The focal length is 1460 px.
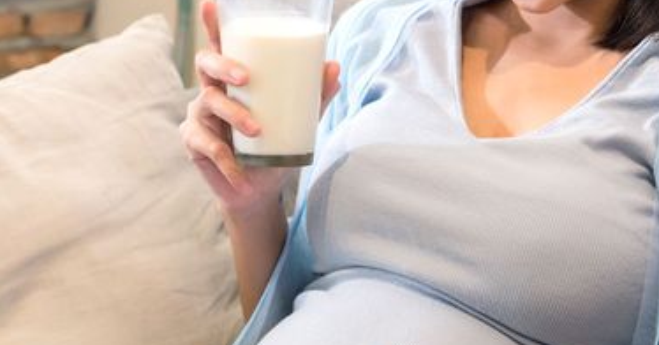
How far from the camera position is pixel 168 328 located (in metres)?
1.53

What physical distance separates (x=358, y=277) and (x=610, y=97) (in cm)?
29

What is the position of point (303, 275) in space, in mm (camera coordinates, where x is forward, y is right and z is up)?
(1510, -27, -107)

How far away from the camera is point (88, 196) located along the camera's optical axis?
153 centimetres

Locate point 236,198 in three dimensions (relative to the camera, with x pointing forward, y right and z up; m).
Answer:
(1.42, -0.09, -0.02)

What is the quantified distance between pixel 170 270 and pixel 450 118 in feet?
1.16

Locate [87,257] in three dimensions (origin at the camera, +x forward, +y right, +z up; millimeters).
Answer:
(1508, -251, -88)

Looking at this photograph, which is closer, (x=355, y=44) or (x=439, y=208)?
(x=439, y=208)

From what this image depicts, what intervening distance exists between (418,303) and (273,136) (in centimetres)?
20

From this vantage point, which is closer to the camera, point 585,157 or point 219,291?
point 585,157

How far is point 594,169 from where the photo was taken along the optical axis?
1.31m

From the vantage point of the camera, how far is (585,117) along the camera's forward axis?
53.8 inches

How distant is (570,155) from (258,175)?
0.99 feet

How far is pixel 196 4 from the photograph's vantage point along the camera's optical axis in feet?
9.18

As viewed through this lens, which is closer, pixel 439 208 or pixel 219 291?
pixel 439 208

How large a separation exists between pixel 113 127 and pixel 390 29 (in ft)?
1.07

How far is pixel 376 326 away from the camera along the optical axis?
4.29 ft

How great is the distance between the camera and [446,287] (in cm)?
131

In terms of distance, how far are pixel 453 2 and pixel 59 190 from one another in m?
0.46

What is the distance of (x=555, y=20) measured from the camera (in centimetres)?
148

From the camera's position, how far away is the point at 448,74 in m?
1.46
